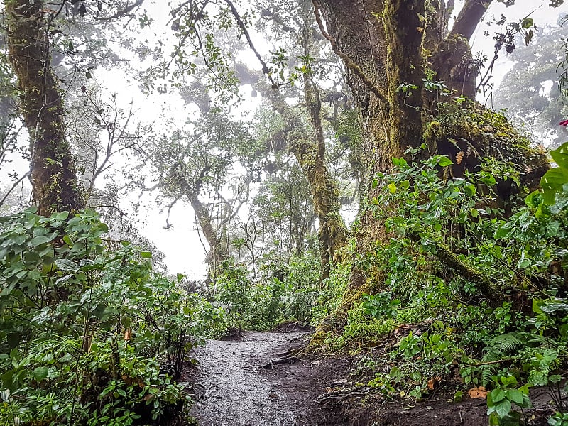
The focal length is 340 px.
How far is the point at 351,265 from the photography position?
4457mm

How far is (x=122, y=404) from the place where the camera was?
8.17ft

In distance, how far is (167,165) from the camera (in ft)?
47.7

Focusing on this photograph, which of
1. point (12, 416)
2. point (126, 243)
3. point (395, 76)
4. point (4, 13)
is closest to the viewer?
point (12, 416)

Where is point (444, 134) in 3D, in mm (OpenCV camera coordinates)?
(2207, -1077, 4703)

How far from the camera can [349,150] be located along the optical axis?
12.9 m

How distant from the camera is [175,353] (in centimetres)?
345

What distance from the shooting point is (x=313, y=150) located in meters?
11.1

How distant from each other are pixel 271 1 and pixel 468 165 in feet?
40.9

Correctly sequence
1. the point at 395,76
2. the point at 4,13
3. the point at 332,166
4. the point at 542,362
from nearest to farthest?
the point at 542,362 → the point at 395,76 → the point at 4,13 → the point at 332,166

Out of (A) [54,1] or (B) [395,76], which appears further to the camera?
(A) [54,1]

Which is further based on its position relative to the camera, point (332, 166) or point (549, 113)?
point (549, 113)

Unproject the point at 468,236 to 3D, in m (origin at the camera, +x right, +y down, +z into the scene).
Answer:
(1.55, 0.19, 2.89)

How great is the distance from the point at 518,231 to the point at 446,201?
1.48 ft

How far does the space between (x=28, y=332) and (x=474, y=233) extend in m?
3.33

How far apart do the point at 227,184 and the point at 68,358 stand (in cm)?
1348

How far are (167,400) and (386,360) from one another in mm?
2061

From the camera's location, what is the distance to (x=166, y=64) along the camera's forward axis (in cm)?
694

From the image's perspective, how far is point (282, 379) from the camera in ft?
14.1

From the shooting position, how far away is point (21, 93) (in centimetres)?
548

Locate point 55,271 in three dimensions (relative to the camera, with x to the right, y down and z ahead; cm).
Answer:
(-180, 46, 269)

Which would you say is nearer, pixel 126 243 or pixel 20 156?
pixel 126 243

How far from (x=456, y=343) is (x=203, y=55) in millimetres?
5453
